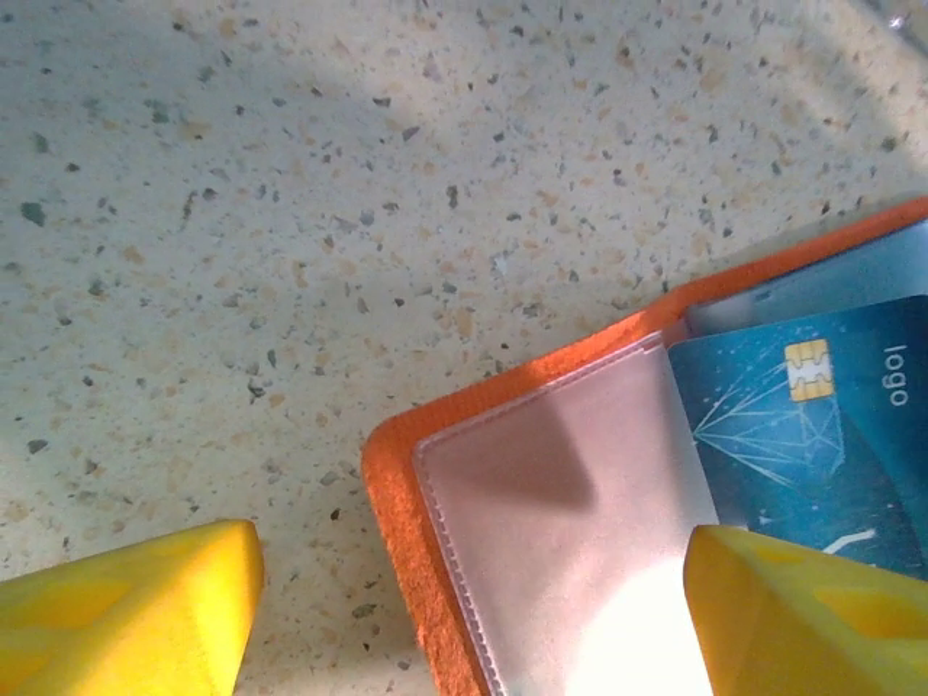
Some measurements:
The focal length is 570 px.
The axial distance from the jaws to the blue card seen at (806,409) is 1 inch.
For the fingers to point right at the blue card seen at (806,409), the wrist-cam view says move up.
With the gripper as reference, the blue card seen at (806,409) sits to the right.
